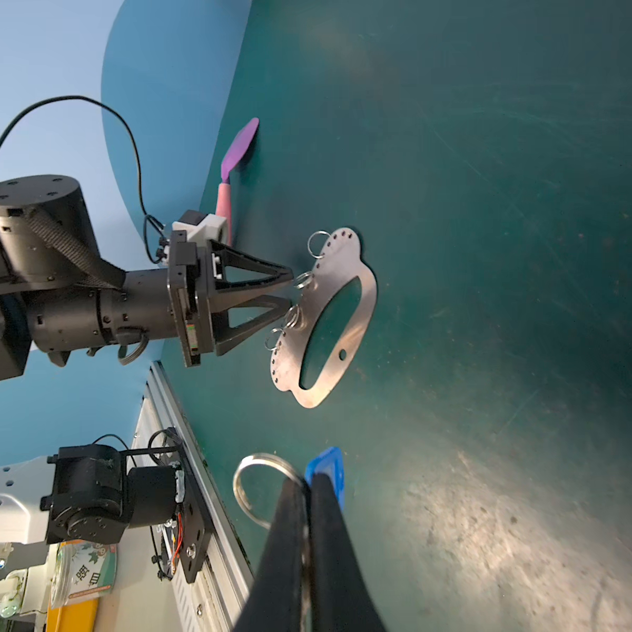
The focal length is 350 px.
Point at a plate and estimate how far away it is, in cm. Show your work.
Location: (365, 295)
Opposite edges: (293, 394), (361, 253)
Size in pixels = sqrt((361 - 293)^2 + (394 - 253)^2) = 157 px
Actual size ≈ 12.8 cm
Depth = focal length * actual size / size in pixels = 350 * 12.8 / 157 = 28.5 cm
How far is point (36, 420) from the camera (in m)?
0.643
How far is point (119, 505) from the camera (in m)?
0.384
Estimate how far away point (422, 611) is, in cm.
18.5
